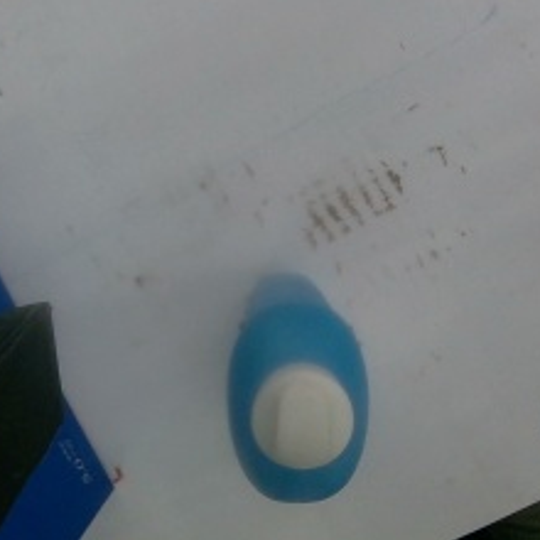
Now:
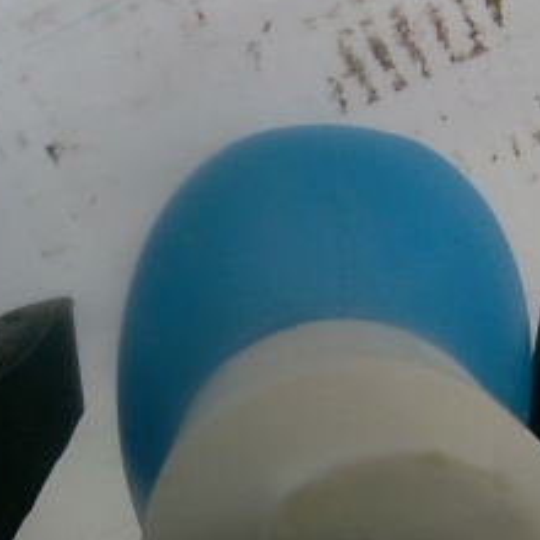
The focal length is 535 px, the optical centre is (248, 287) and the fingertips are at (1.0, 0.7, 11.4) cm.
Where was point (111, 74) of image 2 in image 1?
[174, 234]
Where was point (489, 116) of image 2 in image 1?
[402, 244]
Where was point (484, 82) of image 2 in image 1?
[396, 225]
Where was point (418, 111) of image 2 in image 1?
[359, 244]
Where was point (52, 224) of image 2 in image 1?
[139, 325]
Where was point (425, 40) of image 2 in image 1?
[359, 204]
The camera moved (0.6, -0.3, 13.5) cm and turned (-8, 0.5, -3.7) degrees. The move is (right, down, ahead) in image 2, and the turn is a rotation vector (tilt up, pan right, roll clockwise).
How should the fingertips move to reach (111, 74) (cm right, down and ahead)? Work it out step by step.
In image 1: (174, 234)
Lens distortion: small
With the camera's turn undone = (174, 234) rotated by (8, -0.5, 3.7) degrees = (173, 152)
Disparity in y = 152 - 74 = 78 px
Pixels from centre = 152 - 287 = -135 px
Depth = (focal length · move down - pixels from centre · move ahead) / disparity = (535 · (-0.3) - (-135) · 13.5) / 78 = (-160.5 - (-1822.5)) / 78 = 1662 / 78 = 21.3 cm
Right of the camera = (x - centre x) · depth / focal length = (111 - 248) · 21.3 / 535 = -5.5 cm
Down from the camera = (y - centre y) · depth / focal length = (74 - 287) · 21.3 / 535 = -8.5 cm
Offset = (right, down, depth) - fingertips = (-5.5, -8.5, 21.3) - (1.0, 0.7, 11.4) = (-6.5, -9.2, 9.9) cm
Between the fingers? no
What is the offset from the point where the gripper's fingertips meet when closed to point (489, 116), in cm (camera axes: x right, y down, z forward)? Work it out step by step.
In image 1: (402, 244)
Lens distortion: small
With the camera's turn undone = (402, 244) rotated by (8, -0.5, 3.7) degrees = (405, 178)
Disparity in x = 405 - 489 = -84 px
Pixels from centre = 405 - 248 = 157 px
Depth = (focal length · move right - pixels from centre · move ahead) / disparity = (535 · 0.6 - 157 · 13.5) / (-84) = (321 - 2119.5) / (-84) = -1798.5 / (-84) = 21.4 cm
Right of the camera = (x - centre x) · depth / focal length = (489 - 248) · 21.4 / 535 = 9.6 cm
Down from the camera = (y - centre y) · depth / focal length = (116 - 287) · 21.4 / 535 = -6.8 cm
Offset = (right, down, depth) - fingertips = (9.6, -6.8, 21.4) - (1.0, 0.7, 11.4) = (8.6, -7.5, 10.0) cm
Between the fingers? no
